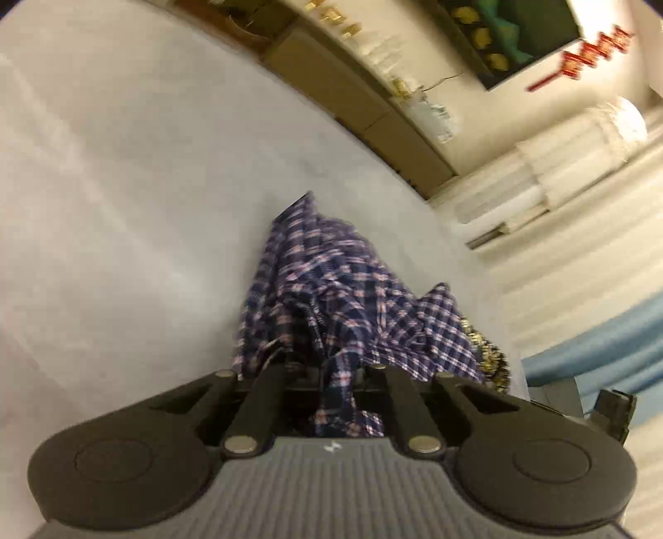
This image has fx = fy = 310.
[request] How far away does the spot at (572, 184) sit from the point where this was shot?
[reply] Approximately 1400 millimeters.
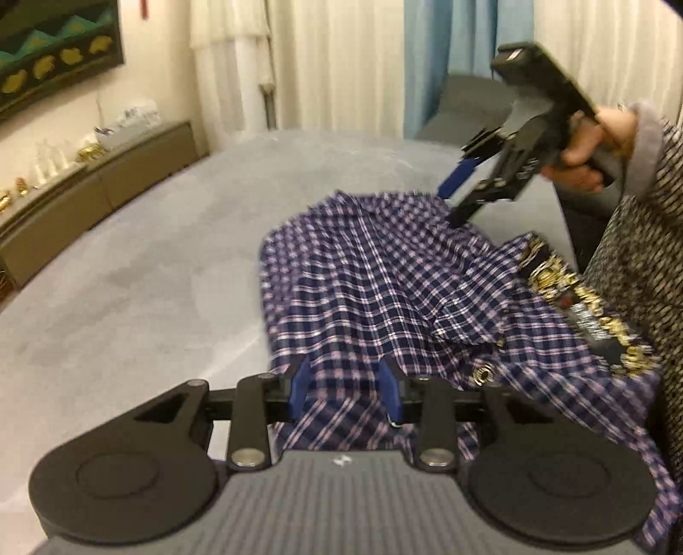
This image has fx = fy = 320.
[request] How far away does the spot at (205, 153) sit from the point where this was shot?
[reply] Approximately 1762 millimeters.
